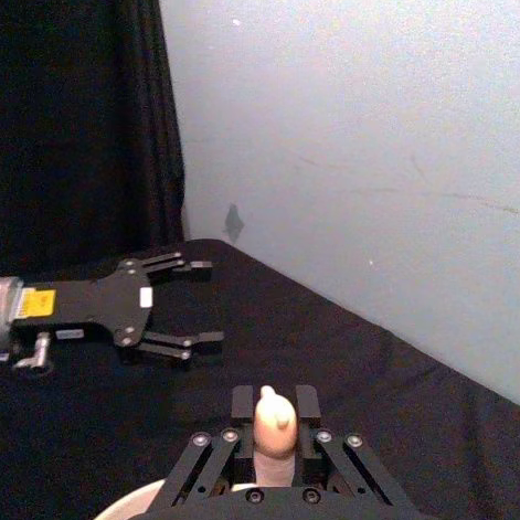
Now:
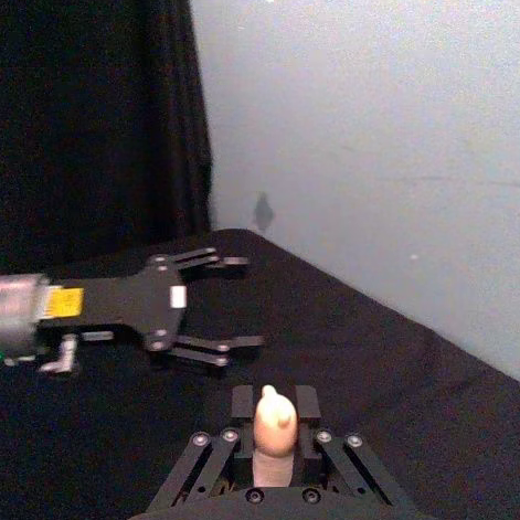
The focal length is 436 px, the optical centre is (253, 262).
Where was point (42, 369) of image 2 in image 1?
[16, 365]
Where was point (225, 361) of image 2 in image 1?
[189, 355]
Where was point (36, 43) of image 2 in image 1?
[11, 57]
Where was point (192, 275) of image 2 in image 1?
[159, 278]
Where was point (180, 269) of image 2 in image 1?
[148, 272]
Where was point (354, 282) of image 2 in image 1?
[318, 287]
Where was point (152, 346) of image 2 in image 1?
[121, 342]
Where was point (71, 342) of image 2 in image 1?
[44, 340]
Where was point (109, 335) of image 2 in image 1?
[81, 332]
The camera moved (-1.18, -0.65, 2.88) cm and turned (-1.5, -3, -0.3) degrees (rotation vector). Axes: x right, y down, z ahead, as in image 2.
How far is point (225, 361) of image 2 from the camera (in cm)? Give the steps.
Match in image 1: (189, 355)
Lens distortion: small
With the camera's turn undone = (189, 355) rotated by (1.5, 3, 0.3) degrees = (212, 342)
Parallax in y = 342 - 361 = -19 px
Pixels from centre = 342 - 262 = 80 px
Depth = (focal length * move down - pixels from centre * move ahead) / parallax = (436 * (-0.65) - 80 * 2.88) / (-19) = (-283.4 - 230.4) / (-19) = -513.8 / (-19) = 27.0 cm
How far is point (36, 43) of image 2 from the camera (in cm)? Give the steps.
Match in image 1: (11, 57)
Lens distortion: small
With the camera's turn undone = (11, 57) rotated by (1.5, 3, 0.3) degrees = (38, 47)
Parallax in y = 47 - 43 = 4 px, too small to triangulate
Estimated depth ≈ 75.3 cm
